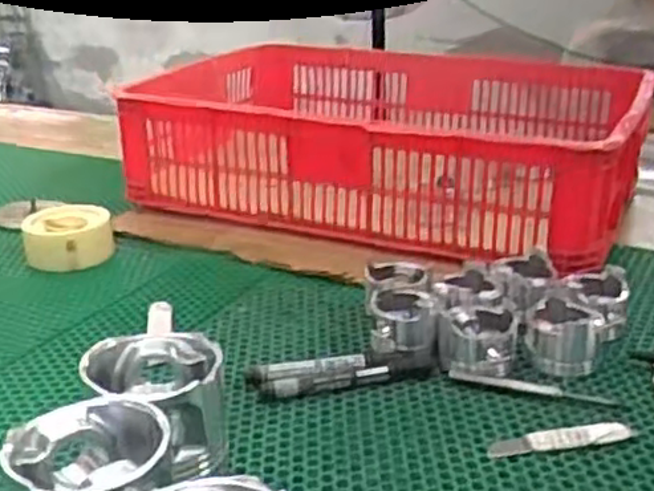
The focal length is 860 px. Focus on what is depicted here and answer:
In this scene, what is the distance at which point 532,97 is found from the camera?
115.0cm

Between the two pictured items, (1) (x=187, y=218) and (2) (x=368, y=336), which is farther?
(1) (x=187, y=218)

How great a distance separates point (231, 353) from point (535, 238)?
32.5cm

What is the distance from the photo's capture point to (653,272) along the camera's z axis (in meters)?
0.866

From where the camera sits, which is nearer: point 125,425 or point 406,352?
point 125,425

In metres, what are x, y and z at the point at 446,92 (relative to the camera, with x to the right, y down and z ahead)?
(0.169, -0.217, 1.221)

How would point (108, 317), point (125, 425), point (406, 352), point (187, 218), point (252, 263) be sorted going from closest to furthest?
point (125, 425)
point (406, 352)
point (108, 317)
point (252, 263)
point (187, 218)

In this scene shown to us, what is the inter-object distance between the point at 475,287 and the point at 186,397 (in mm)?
331

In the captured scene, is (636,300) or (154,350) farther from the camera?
(636,300)

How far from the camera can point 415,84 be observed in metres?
1.237

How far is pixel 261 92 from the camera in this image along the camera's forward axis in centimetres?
130.9

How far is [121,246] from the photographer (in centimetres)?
98.7

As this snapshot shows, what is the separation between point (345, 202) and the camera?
94.3 centimetres

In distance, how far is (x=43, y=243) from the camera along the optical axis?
3.035ft

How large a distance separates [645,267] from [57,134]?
1.065 metres

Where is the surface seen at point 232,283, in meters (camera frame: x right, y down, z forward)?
(-0.098, 0.039, 0.895)

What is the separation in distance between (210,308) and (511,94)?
1.817 ft

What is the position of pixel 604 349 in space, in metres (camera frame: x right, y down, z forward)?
(0.240, 0.090, 0.748)

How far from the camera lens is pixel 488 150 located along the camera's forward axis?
0.865 meters

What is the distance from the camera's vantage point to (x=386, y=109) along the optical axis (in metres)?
1.264

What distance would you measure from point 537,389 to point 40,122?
115.3 cm

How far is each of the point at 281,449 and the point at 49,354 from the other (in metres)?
0.256

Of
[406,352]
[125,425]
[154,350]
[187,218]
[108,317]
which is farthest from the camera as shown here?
[187,218]
